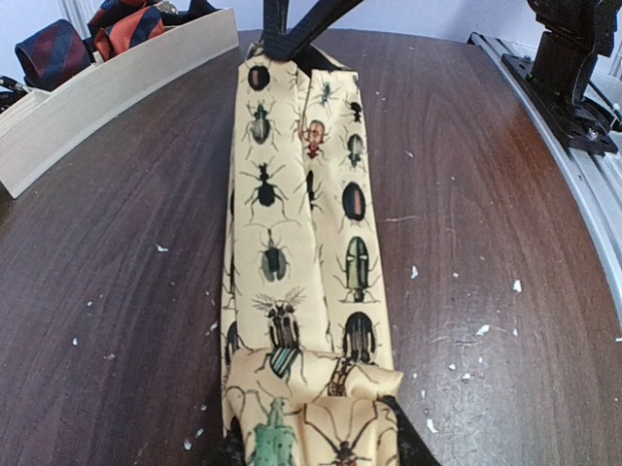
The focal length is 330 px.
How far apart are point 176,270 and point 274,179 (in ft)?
0.21

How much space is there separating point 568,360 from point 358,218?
0.400 feet

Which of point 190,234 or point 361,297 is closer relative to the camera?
point 361,297

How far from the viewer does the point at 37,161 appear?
204mm

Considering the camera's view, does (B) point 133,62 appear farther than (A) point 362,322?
Yes

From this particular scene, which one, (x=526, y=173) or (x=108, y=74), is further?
(x=108, y=74)

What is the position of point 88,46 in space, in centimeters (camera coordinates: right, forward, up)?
(-25.8, 25.8, 22.1)

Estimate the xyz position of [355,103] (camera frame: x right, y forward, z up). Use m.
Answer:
(0.022, 0.185, 0.084)

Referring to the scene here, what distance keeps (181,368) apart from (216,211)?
8.7 cm

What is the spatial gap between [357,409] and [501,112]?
0.27 meters

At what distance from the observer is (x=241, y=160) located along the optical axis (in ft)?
0.48

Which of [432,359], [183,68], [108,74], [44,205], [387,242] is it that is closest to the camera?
[432,359]

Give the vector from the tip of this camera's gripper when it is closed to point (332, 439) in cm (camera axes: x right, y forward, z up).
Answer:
(0.2, -2.2, 0.5)

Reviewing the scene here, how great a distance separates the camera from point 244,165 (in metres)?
0.15

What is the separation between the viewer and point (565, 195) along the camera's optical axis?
0.18 m

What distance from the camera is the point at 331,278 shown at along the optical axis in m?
0.14

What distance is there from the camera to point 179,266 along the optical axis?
0.494 feet

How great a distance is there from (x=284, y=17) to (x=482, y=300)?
0.18 metres

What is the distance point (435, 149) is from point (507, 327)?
0.13 metres

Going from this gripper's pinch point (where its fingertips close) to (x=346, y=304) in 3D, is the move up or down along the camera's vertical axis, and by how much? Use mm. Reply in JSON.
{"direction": "up", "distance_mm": 28}

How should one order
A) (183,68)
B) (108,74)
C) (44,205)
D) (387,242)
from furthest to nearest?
(183,68) → (108,74) → (44,205) → (387,242)

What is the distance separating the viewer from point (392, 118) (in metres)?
0.23

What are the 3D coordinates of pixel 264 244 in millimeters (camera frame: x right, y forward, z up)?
(-22, 132, -1)

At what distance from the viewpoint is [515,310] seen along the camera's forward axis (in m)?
0.13

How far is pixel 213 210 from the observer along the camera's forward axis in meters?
0.17

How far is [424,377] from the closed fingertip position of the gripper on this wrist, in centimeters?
4.5

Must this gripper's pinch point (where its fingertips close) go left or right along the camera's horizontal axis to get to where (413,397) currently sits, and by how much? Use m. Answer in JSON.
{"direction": "right", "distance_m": 0.034}
